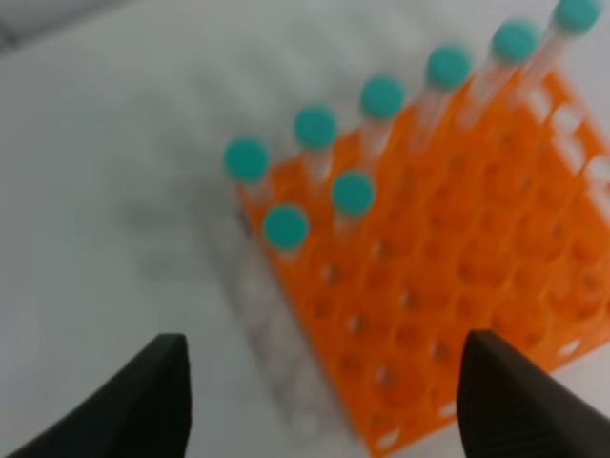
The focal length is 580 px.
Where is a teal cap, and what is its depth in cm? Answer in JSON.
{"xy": [353, 188], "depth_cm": 27.9}
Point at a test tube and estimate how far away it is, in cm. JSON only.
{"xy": [246, 153], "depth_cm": 27.4}
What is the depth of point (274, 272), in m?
0.389
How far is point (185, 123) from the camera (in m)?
0.416
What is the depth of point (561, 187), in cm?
35.4
